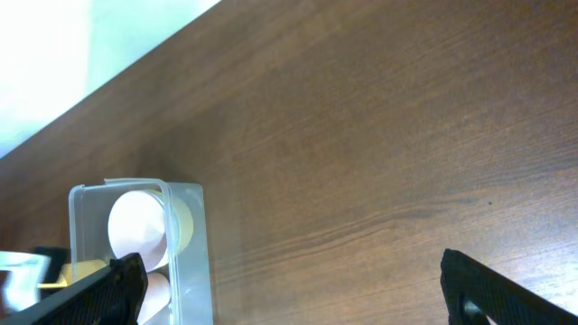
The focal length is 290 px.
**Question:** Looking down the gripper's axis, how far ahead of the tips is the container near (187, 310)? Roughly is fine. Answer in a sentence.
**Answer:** The container near (187, 310) is 0.21 m ahead.

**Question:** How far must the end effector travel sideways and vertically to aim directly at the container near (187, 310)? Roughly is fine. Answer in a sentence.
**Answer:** You'd go 0.14 m to the left and 0.29 m down.

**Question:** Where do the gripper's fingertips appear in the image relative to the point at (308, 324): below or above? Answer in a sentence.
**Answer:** The gripper's fingertips appear above the point at (308, 324) in the image.

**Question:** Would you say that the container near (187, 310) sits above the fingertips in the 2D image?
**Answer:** No.

